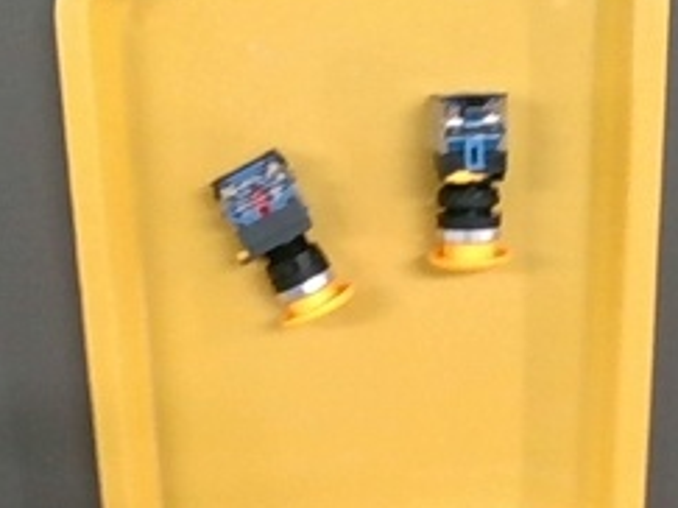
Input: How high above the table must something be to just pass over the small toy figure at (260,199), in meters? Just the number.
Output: 0.036
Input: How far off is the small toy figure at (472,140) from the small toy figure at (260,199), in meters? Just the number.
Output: 0.096
